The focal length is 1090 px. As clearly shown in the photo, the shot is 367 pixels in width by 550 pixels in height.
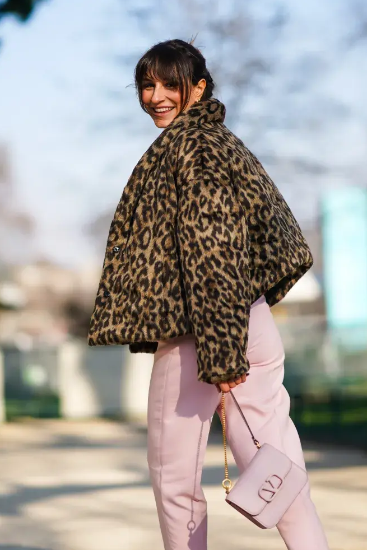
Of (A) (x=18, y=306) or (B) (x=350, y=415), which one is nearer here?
(B) (x=350, y=415)

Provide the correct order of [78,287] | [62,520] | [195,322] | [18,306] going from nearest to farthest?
[195,322] < [62,520] < [18,306] < [78,287]

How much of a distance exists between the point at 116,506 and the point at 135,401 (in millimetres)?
9075

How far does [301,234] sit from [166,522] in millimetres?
997

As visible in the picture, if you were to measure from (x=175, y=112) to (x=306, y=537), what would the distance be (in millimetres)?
1414

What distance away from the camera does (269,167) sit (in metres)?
23.8

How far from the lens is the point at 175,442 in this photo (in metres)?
3.38

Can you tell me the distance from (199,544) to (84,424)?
11.3 meters

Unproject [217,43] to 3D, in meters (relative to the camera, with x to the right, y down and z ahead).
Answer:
(0.68, -4.64, 21.82)

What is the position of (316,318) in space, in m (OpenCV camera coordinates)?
(3.59, 1.17, 29.30)

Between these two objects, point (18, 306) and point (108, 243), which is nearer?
point (108, 243)

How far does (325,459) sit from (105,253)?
20.0ft

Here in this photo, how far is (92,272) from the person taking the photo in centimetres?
5422

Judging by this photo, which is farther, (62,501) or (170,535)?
(62,501)

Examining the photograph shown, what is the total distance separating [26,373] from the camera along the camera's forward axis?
50.7 ft

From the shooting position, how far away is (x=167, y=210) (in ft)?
10.9

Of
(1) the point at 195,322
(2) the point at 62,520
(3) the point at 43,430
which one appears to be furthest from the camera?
(3) the point at 43,430

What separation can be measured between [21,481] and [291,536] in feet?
17.2

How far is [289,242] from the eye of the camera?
11.0 ft

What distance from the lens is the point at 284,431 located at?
338 cm

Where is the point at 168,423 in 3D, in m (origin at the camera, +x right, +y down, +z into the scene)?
(-0.05, 0.46, 3.38)

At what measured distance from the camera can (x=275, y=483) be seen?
3.21 meters

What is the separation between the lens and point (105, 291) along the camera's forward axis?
3.39 metres
